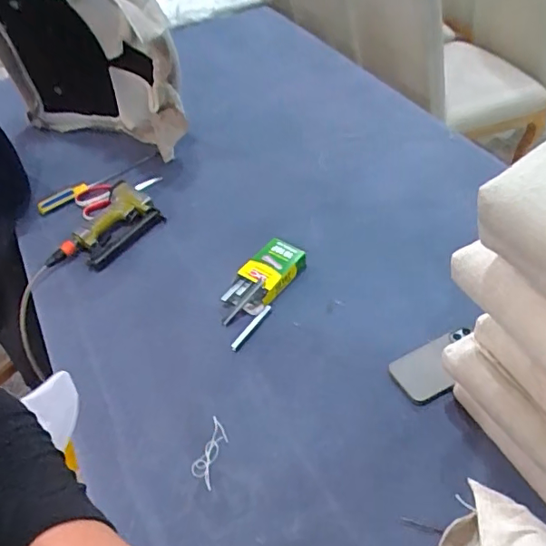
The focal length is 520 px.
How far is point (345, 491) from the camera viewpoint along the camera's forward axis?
2.298ft

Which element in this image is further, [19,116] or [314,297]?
[19,116]

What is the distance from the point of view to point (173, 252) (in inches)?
40.61

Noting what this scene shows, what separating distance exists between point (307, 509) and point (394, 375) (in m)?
0.240

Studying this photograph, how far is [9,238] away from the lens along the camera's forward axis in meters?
1.108

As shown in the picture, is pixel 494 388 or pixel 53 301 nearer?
pixel 494 388

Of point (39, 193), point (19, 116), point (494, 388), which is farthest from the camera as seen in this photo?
point (19, 116)

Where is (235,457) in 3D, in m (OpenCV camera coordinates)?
(-0.054, 0.265, 0.746)

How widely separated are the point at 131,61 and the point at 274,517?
3.229 ft

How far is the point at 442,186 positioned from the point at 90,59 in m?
0.856

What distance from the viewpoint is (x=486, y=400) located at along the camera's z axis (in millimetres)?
636

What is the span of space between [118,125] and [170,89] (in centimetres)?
22.7

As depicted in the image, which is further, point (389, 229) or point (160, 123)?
point (160, 123)

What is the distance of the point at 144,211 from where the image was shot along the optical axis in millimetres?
1091

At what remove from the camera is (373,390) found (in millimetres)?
797

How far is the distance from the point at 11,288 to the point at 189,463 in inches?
25.22

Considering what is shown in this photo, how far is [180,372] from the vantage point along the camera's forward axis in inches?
34.07

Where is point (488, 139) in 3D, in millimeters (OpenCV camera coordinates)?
(791, -491, 1909)

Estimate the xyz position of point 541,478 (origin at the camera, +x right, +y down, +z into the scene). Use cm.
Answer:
(33.1, 25.4, 64.2)

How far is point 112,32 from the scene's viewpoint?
1.112m

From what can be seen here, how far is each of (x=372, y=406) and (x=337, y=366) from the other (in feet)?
0.277

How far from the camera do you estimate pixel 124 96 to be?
1266 mm

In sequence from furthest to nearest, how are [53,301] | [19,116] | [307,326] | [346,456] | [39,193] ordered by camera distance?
[19,116], [39,193], [53,301], [307,326], [346,456]
